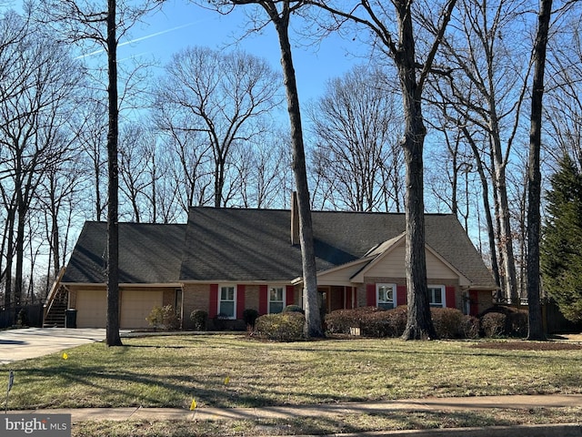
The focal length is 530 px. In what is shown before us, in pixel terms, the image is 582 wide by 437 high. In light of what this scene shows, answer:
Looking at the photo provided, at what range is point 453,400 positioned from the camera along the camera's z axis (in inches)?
295

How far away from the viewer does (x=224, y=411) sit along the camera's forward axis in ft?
23.1

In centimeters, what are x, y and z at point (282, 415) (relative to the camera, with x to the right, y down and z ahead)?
(-11, 251, 677)

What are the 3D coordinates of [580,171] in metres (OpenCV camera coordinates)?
(14.13, -2.28, 25.86)

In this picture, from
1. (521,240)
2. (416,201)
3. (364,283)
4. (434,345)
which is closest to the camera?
(434,345)

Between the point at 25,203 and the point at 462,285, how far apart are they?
92.9 feet

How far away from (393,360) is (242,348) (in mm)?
4458

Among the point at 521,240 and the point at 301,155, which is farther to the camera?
the point at 521,240

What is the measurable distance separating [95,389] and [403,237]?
17.0m

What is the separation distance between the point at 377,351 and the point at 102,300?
20.4 metres

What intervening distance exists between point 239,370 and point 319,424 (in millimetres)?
3793

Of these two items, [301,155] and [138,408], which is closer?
[138,408]

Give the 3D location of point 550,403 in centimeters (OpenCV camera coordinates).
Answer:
(353, 252, 721)

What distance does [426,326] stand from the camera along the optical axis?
1474 centimetres

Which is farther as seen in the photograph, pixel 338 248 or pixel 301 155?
pixel 338 248

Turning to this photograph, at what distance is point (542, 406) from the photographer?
23.1 feet

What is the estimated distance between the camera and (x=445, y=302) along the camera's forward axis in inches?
926

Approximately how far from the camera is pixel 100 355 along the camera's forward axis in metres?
12.1

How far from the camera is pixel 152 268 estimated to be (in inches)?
1112

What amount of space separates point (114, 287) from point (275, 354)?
5475mm

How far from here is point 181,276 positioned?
25.2 metres

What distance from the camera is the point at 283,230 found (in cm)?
2958

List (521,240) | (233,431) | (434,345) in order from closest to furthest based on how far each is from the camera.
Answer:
(233,431) → (434,345) → (521,240)
